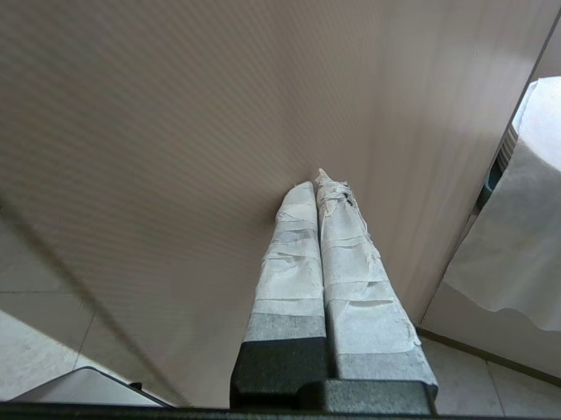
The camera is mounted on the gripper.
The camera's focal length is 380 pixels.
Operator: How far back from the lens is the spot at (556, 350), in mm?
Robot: 649
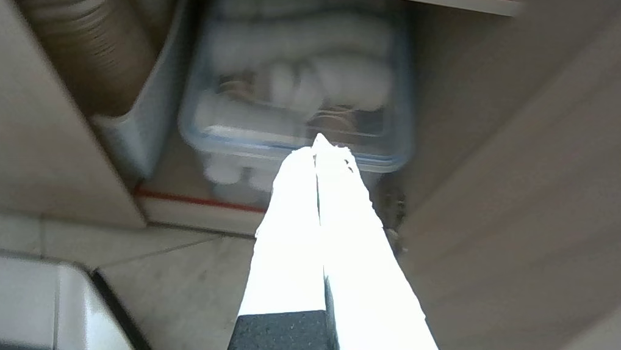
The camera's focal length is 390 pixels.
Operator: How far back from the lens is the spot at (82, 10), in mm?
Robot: 410
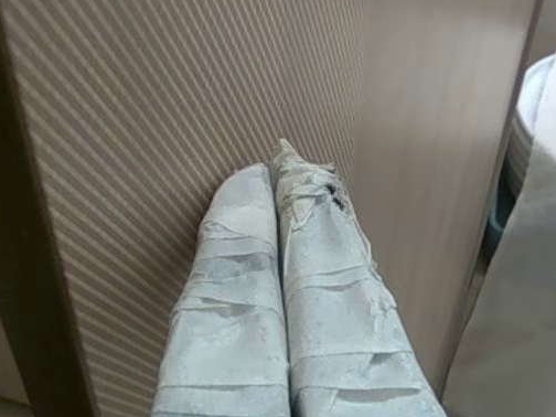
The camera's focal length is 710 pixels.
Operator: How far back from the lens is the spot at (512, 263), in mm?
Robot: 580
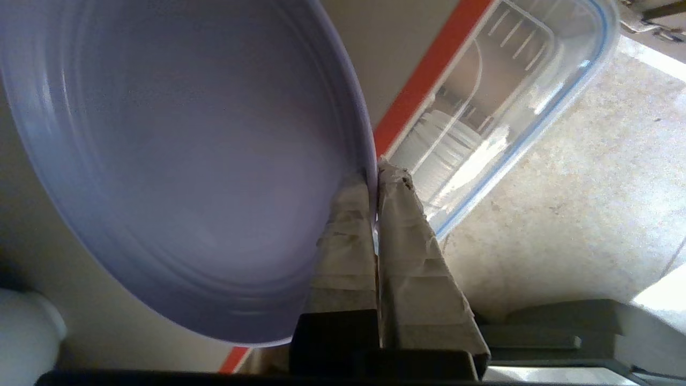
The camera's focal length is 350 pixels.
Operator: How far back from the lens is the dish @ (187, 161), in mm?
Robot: 176
